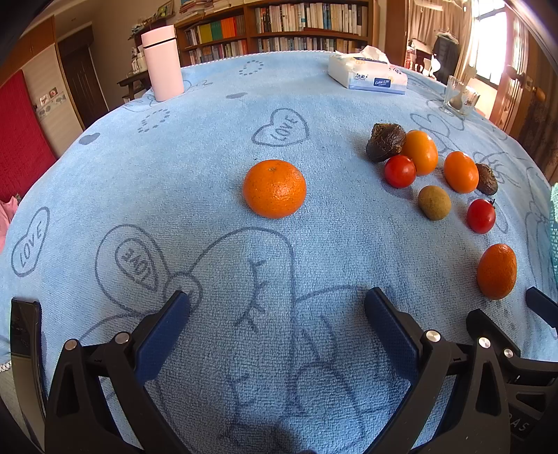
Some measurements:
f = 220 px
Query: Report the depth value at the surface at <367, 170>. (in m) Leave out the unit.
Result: 0.163
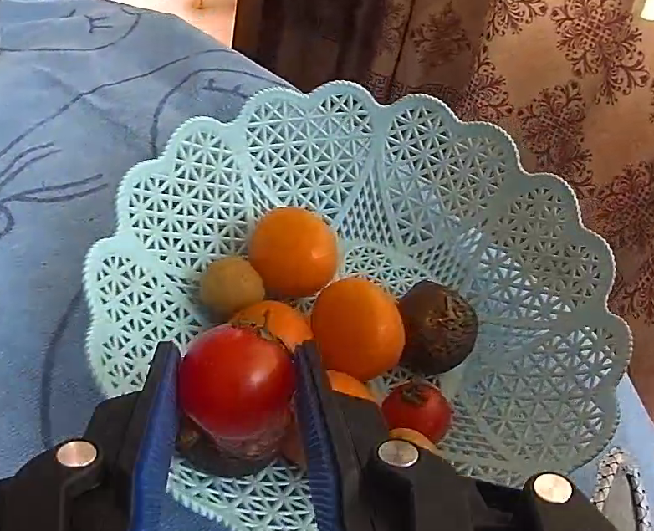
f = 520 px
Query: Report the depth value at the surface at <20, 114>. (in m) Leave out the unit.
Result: 0.277
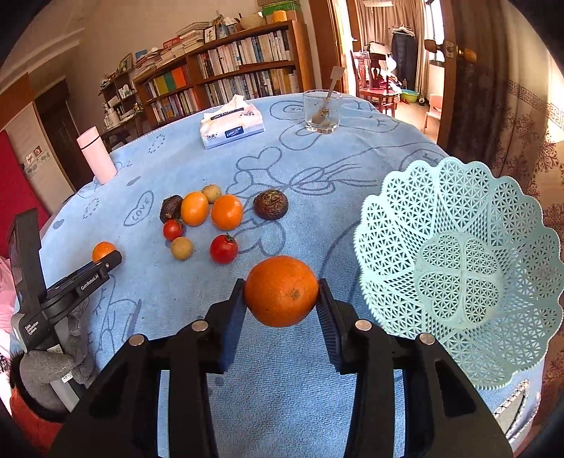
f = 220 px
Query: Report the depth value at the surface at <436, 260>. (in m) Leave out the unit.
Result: 0.163
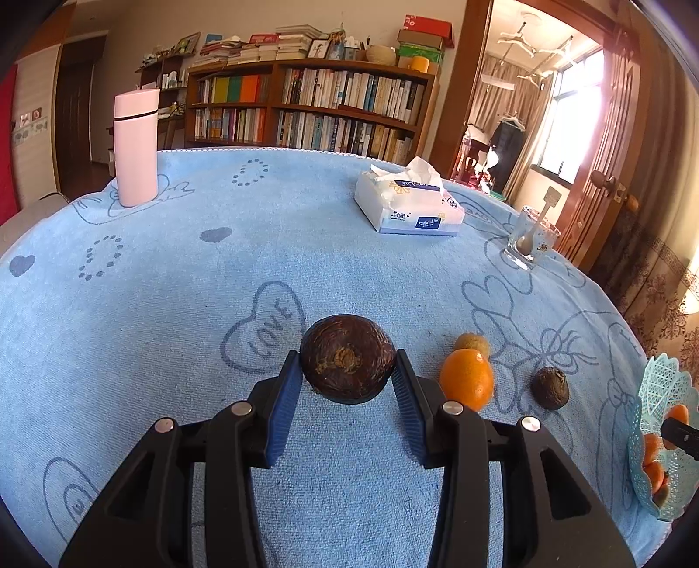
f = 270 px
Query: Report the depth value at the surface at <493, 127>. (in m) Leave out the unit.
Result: 3.554
